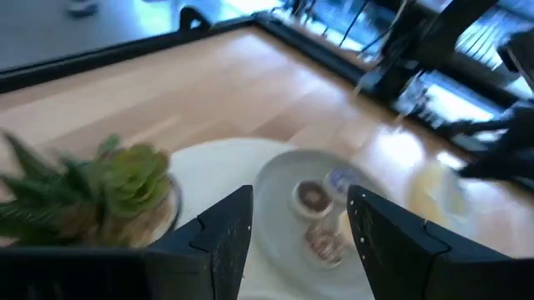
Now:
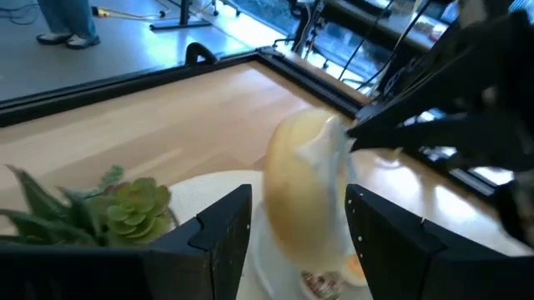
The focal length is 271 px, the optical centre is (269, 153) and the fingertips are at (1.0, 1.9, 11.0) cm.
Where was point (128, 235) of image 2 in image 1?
[127, 200]
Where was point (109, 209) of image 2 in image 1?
[106, 175]
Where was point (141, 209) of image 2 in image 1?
[140, 175]
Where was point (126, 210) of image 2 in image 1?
[124, 176]
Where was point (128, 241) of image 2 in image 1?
[127, 206]
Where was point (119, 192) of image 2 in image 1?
[116, 158]
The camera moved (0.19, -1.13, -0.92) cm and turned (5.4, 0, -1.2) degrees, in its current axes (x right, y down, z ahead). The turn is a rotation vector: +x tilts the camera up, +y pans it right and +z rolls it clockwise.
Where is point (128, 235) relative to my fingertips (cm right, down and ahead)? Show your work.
In image 1: (127, 200)
Lens distortion: small
Without the rotation = (127, 200) rotated by (-5.4, 0, 1.2) degrees = (123, 224)
Parallax in y = 224 - 235 = -11 px
Pixels from centre = 224 - 153 = 71 px
Depth = (focal length * move down - pixels from centre * move ahead) / parallax = (271 * (-1.13) - 71 * (-0.92)) / (-11) = (-306.23 - (-65.32)) / (-11) = -240.91 / (-11) = 21.9 cm
Right of the camera = (x - centre x) * depth / focal length = (128 - 269) * 21.9 / 271 = -11.4 cm
Down from the camera = (y - centre y) * depth / focal length = (235 - 153) * 21.9 / 271 = 6.6 cm
Offset = (right, down, depth) - fingertips = (-11.4, 6.6, 21.9) - (1.0, 1.9, 11.0) = (-12.4, 4.7, 10.9) cm
Would the fingertips close on that exact spot? no
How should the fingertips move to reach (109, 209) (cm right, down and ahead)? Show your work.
In image 1: (106, 175)
Lens distortion: small, but the parallax is too slight for a reliable depth
Estimated depth: about 21.8 cm
Right of the camera: about -13.0 cm
Down from the camera: about 4.6 cm
Offset = (right, down, depth) - fingertips = (-13.0, 4.6, 21.8) - (1.0, 1.9, 11.0) = (-14.0, 2.7, 10.8) cm
Would the fingertips close on that exact spot? no
